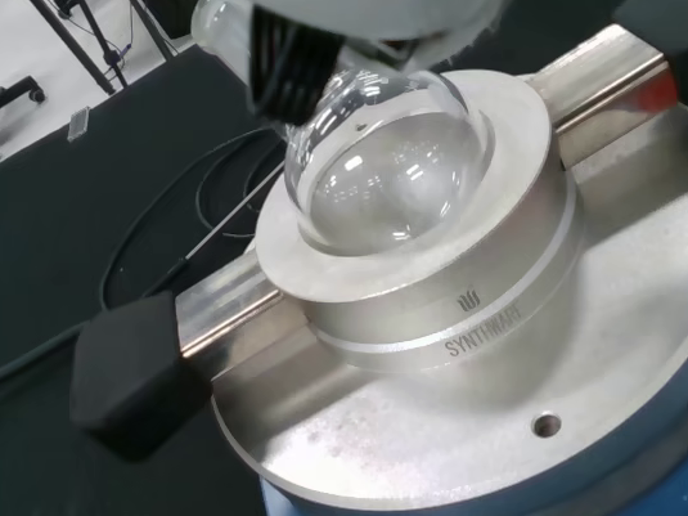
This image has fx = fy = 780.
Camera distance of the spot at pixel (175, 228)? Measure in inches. 18.3 inches.
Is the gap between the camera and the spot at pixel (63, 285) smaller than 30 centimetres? No.
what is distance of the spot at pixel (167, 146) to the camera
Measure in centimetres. 54.9 centimetres.
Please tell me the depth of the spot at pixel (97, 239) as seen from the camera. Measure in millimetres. 500 millimetres.
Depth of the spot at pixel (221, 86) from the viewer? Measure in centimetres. 57.7 centimetres.
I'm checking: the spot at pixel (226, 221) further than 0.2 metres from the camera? Yes.
